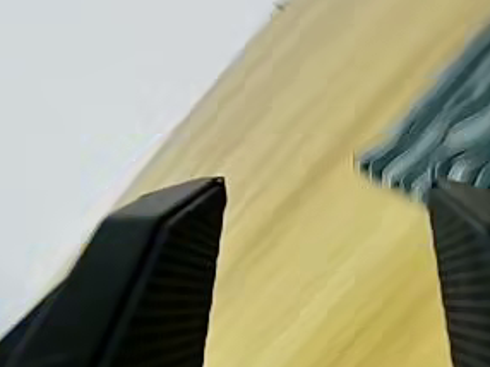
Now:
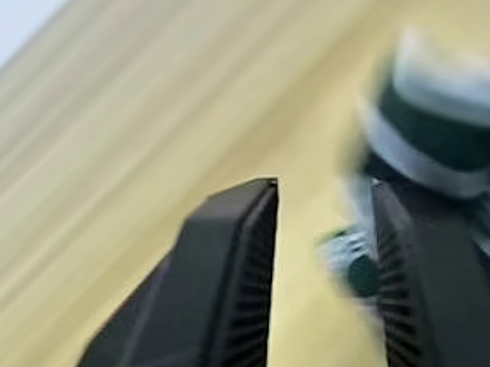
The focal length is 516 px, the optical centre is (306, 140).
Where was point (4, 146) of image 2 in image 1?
[179, 163]
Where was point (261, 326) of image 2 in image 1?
on the gripper
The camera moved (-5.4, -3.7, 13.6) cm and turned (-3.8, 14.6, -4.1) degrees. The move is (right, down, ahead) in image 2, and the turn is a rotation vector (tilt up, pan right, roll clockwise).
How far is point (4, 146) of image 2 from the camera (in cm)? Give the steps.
Match in image 1: (179, 163)
Lens distortion: small
Without the rotation = (179, 163) rotated by (3.8, -14.6, 4.1) degrees = (27, 114)
Disparity in y = 114 - 146 = -32 px
Pixels from centre = 114 - 140 = -26 px
Depth = (focal length × move down - pixels from centre × move ahead) / disparity = (516 × (-3.7) - (-26) × 13.6) / (-32) = (-1909.2 - (-353.6)) / (-32) = -1555.6 / (-32) = 48.6 cm
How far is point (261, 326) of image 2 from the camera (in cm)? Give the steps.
Match in image 1: it moves with the camera, so can't triangulate
Depth ≈ 7.6 cm
